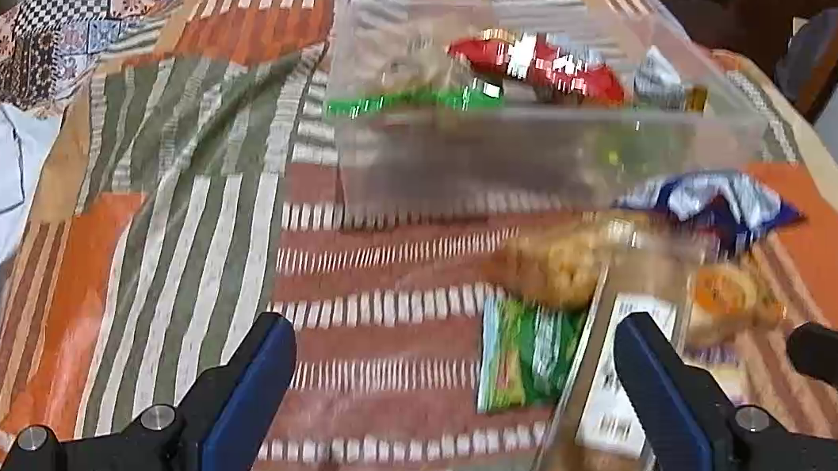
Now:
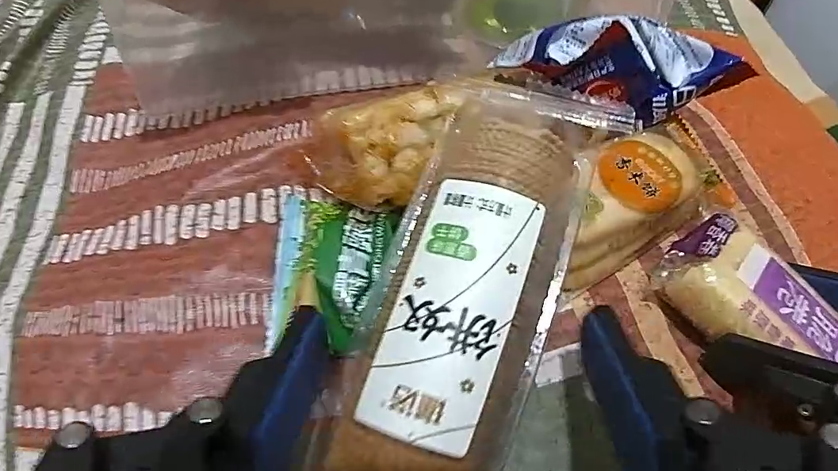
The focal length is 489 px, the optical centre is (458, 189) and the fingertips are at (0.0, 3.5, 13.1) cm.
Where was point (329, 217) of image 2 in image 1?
[521, 313]
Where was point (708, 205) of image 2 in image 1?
[764, 317]
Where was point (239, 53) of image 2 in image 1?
[425, 172]
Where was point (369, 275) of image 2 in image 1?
[552, 352]
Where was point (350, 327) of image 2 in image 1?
[538, 387]
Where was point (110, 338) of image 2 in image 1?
[348, 390]
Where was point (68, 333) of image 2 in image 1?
[304, 384]
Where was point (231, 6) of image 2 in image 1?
[439, 145]
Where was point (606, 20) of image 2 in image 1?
[709, 179]
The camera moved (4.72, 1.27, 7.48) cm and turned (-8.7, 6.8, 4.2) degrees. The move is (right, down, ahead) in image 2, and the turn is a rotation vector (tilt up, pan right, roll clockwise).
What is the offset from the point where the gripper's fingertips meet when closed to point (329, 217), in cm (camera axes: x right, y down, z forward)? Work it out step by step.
Match in image 1: (521, 313)
Lens distortion: small
Without the rotation = (521, 313) rotated by (8.7, -6.8, -4.2) degrees = (468, 233)
Shift in x = 468 - 329 = 139 px
Pixels from centre = 468 - 458 = 10 px
Depth = (focal length * move right - pixels from centre * move ahead) / shift = (489 * 4.72 - 10 * 7.48) / 139 = (2308.08 - 74.8) / 139 = 2233.28 / 139 = 16.1 cm
Right of the camera = (x - centre x) * depth / focal length = (329 - 458) * 16.1 / 489 = -4.2 cm
Down from the camera = (y - centre y) * depth / focal length = (217 - 189) * 16.1 / 489 = 0.9 cm
From the fingertips = (right, down, depth) - fingertips = (-4.2, 0.9, 16.1) - (0.0, 3.5, 13.1) = (-4.2, -2.6, 3.0) cm
Is that point where the fingertips would close? no
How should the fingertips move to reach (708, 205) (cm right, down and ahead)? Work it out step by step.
Match in image 1: (764, 317)
Lens distortion: too large to triangulate
Estimated depth: about 17.8 cm
Right of the camera: about 10.1 cm
Down from the camera: about 0.6 cm
From the fingertips = (right, down, depth) - fingertips = (10.1, 0.6, 17.8) - (0.0, 3.5, 13.1) = (10.1, -2.9, 4.7) cm
Is that point where the fingertips would close? no
